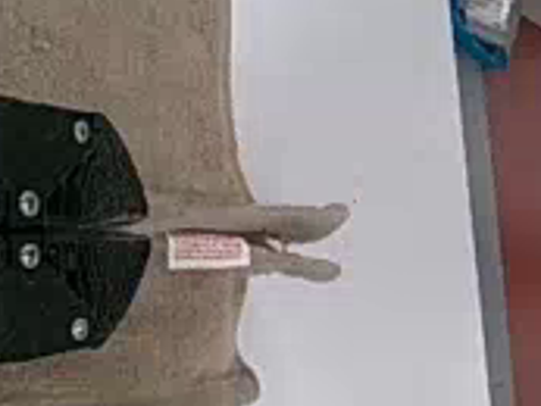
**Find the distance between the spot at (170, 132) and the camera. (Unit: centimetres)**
The spot at (170, 132) has a depth from the camera of 31.0cm.

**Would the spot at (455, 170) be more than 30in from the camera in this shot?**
no

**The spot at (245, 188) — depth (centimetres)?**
In this image, the depth of the spot at (245, 188) is roughly 32.8cm.

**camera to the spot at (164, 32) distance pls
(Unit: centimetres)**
Seen from the camera, the spot at (164, 32) lies at a depth of 31.7cm.

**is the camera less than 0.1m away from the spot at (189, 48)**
no

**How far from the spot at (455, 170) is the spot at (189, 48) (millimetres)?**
The spot at (189, 48) and the spot at (455, 170) sit about 218mm from each other.

